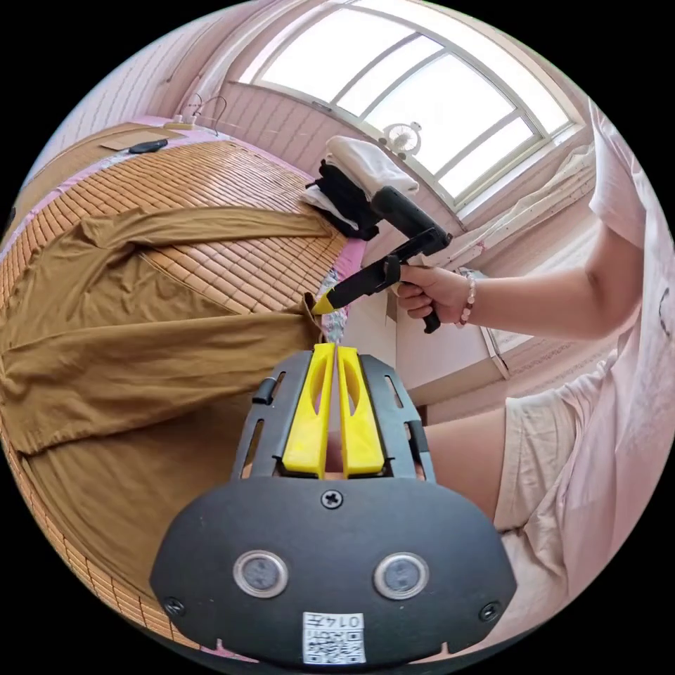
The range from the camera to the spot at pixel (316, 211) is 26.9 inches.
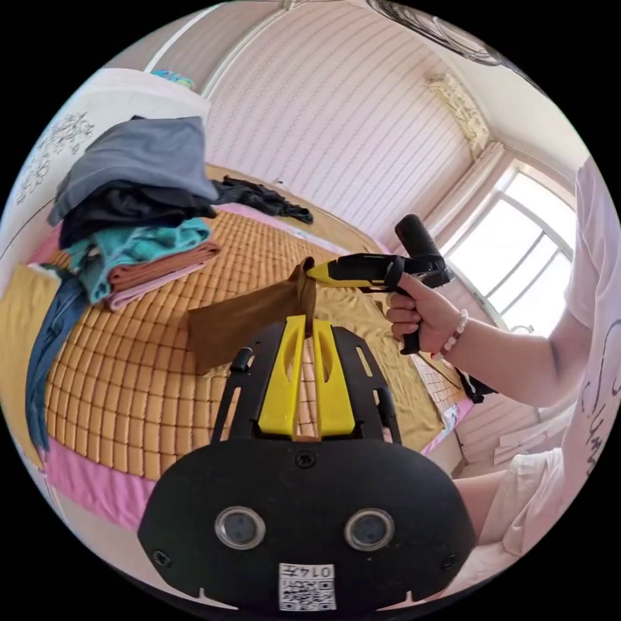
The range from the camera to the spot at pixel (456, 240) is 77.5 inches.
